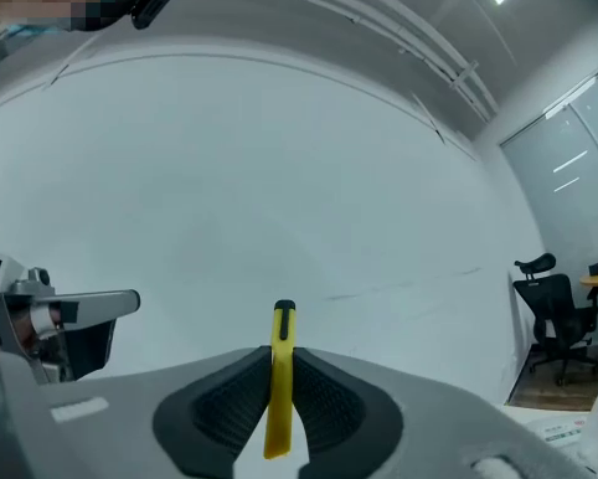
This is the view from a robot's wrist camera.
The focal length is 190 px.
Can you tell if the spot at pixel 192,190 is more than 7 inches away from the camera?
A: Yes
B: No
A: Yes

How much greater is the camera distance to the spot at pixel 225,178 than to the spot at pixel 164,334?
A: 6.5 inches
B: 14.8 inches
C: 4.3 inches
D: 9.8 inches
A: 6.5 inches

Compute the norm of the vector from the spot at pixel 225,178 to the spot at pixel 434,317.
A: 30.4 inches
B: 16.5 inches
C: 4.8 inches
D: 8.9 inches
A: 30.4 inches

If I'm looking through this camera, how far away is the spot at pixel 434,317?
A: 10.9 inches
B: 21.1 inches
B: 21.1 inches

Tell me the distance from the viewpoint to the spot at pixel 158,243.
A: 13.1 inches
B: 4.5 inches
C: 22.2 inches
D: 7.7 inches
A: 13.1 inches

